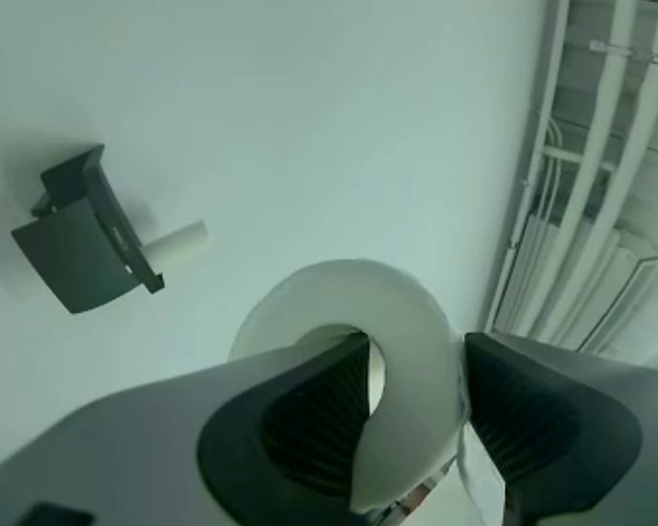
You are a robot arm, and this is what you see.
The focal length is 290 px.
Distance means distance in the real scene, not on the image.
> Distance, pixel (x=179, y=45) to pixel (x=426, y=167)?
It's about 668 mm.
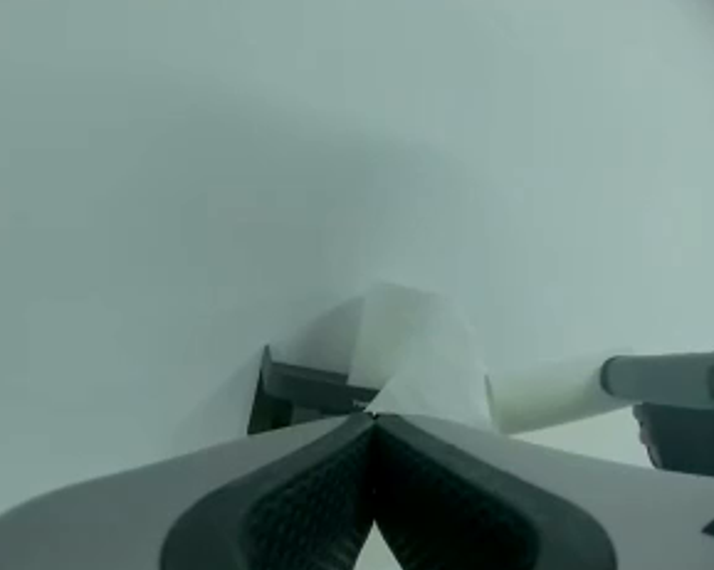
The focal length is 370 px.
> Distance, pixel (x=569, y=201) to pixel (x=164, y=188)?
It's about 543 mm.
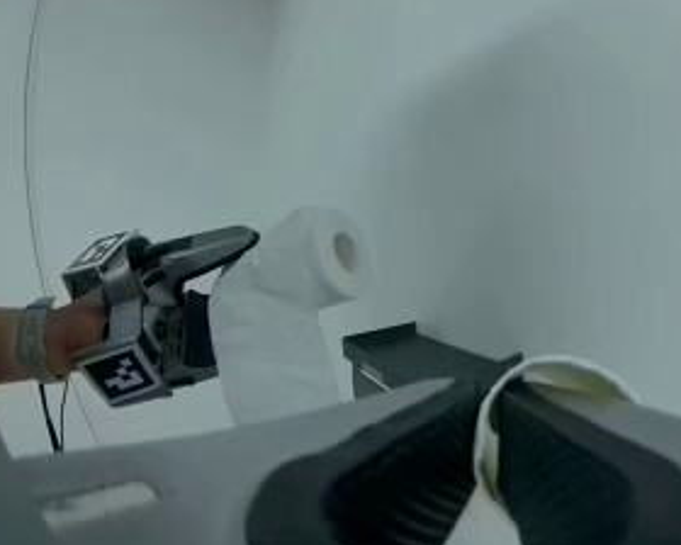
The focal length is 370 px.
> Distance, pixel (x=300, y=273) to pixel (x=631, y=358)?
It's about 262 mm.
